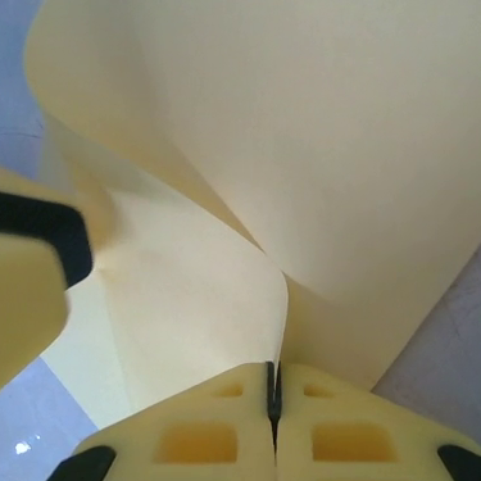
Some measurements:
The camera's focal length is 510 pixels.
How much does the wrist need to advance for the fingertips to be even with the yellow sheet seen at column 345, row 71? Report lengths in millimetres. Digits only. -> 7
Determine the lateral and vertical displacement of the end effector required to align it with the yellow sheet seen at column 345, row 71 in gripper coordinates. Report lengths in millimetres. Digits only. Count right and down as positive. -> (10, -57)
